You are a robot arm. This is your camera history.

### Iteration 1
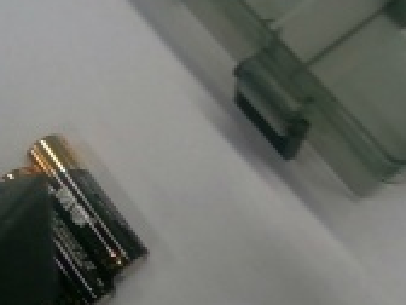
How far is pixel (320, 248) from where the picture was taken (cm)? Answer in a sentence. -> The distance from the camera to pixel (320, 248) comes out to 16.1 centimetres.
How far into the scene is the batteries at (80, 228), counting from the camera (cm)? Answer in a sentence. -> The range from the camera to the batteries at (80, 228) is 15.5 centimetres.

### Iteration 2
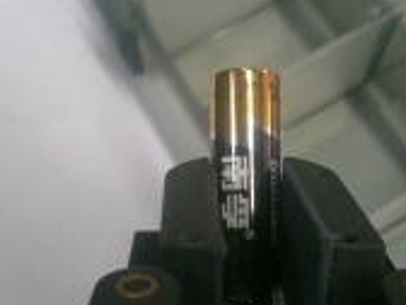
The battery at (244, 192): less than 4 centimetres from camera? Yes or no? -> no
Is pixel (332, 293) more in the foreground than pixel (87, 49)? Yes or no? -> yes
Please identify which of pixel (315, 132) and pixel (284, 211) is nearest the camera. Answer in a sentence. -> Of pixel (315, 132) and pixel (284, 211), the camera is closer to pixel (284, 211).

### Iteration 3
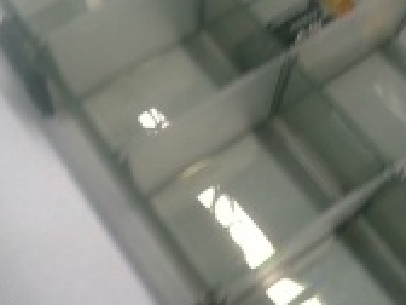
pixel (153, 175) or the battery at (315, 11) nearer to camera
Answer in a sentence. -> Of pixel (153, 175) and the battery at (315, 11), nearest the camera position is pixel (153, 175).

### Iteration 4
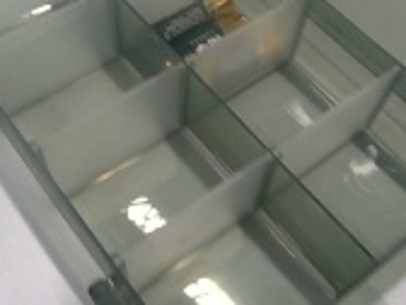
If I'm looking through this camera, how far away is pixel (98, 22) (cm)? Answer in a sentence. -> Looking through the camera, pixel (98, 22) is about 21.9 centimetres away.
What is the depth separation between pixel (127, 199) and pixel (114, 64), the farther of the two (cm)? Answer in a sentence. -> Compared with pixel (127, 199), pixel (114, 64) is farther from the lens by 3.3 centimetres.
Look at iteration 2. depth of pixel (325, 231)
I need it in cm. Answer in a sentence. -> From where the picture was taken, pixel (325, 231) is about 7.5 centimetres away.
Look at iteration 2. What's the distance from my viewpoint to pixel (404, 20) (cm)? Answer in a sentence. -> The range from the camera to pixel (404, 20) is 16.3 centimetres.
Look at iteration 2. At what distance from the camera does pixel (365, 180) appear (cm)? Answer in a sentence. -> The depth of pixel (365, 180) is 18.1 centimetres.
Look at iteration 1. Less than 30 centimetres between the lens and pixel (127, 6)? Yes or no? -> yes
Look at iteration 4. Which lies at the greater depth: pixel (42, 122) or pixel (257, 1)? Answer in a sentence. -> Of pixel (42, 122) and pixel (257, 1), the more remote from the camera is pixel (257, 1).
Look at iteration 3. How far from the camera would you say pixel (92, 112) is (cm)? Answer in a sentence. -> Relative to the camera, pixel (92, 112) sits at a depth of 20.3 centimetres.
